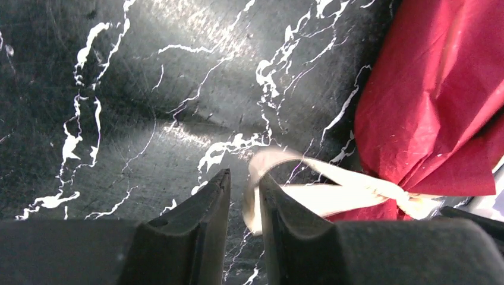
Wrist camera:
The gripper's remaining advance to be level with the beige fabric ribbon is 1.1 in.
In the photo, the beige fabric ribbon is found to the right of the gripper.
